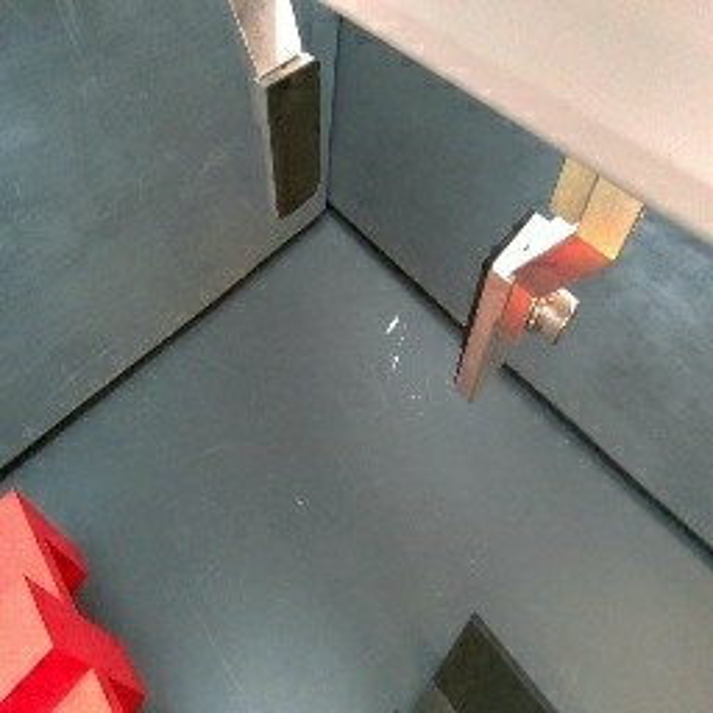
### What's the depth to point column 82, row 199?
Somewhere near 32.2cm.

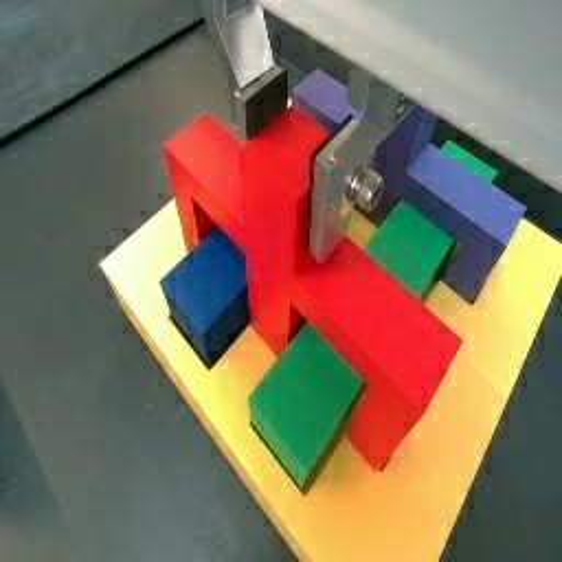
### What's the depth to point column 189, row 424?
Somewhere near 23.7cm.

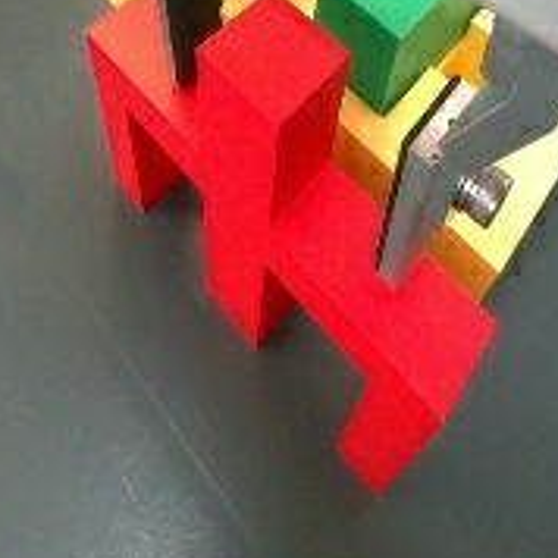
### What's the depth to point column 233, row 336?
Somewhere near 20.6cm.

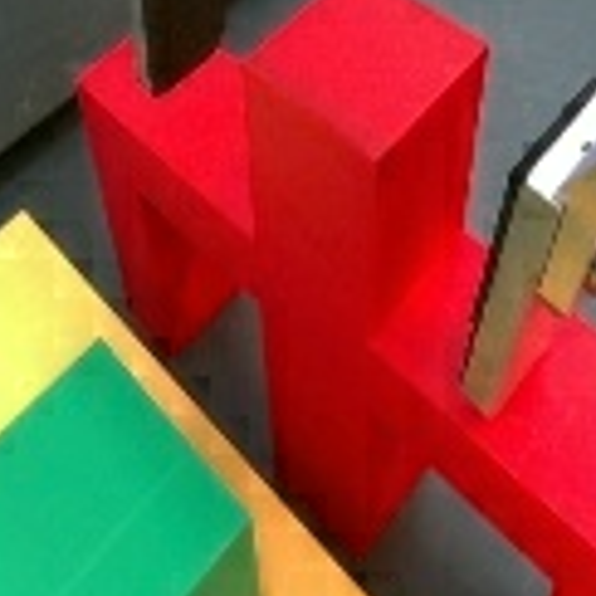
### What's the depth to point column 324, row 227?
Somewhere near 13.5cm.

